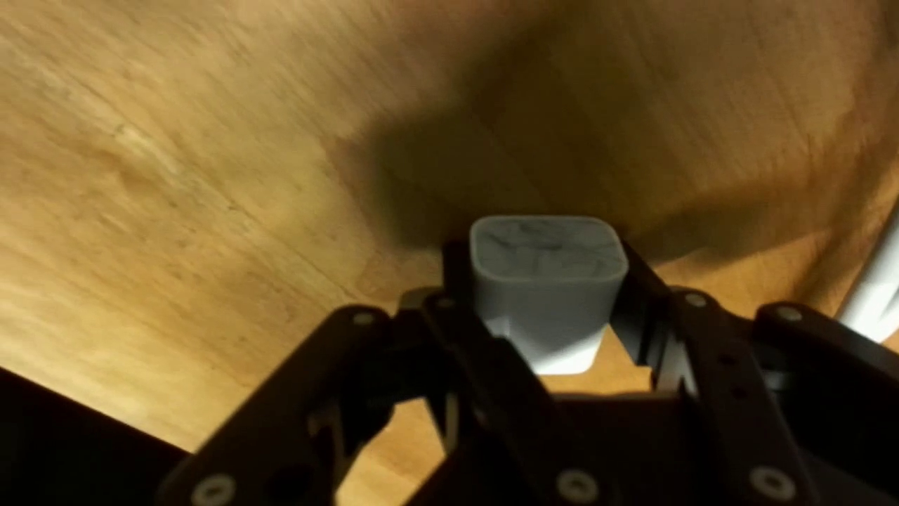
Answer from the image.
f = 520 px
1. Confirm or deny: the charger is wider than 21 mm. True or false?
True
